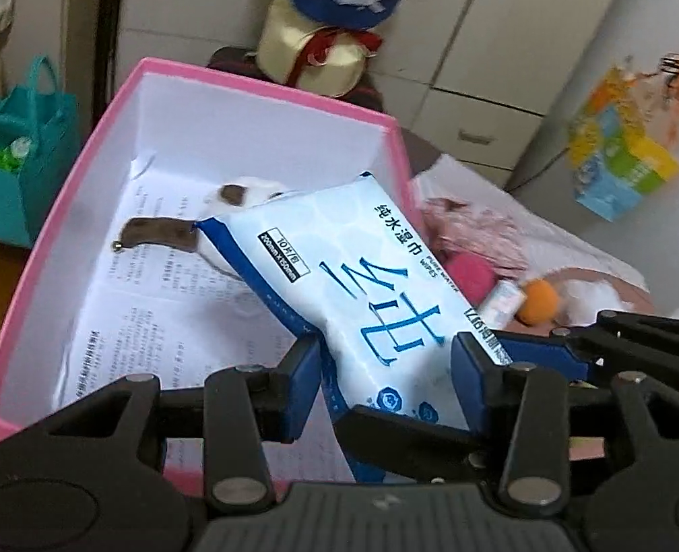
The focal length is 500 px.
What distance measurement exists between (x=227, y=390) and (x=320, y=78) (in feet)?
2.579

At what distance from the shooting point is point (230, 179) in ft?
1.354

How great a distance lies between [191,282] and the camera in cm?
35.3

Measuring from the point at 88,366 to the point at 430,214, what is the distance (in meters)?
0.301

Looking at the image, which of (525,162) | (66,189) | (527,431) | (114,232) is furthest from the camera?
(525,162)

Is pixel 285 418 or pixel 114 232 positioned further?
pixel 114 232

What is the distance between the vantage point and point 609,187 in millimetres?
819

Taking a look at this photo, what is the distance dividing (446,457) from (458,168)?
21.34 inches

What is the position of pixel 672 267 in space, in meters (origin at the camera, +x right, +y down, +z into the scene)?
(0.596, -0.002, 0.763)

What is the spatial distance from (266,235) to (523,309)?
1.061 feet

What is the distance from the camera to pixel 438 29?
3.182ft

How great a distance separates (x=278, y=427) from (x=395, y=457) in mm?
34

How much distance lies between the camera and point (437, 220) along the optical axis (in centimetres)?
42.1

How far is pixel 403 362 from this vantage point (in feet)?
0.507

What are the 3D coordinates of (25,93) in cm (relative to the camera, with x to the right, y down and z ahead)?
(-67.9, -36.5, 86.8)

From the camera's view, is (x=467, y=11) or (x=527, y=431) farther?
(x=467, y=11)

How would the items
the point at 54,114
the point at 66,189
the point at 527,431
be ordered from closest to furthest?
the point at 527,431
the point at 66,189
the point at 54,114

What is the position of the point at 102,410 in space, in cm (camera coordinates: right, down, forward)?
(-4.7, 2.7, 8.9)

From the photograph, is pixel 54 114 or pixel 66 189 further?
pixel 54 114

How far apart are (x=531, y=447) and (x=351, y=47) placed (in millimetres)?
811

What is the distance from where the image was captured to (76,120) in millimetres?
946

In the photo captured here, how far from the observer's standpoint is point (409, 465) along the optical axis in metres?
0.120

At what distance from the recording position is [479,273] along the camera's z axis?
1.267 ft
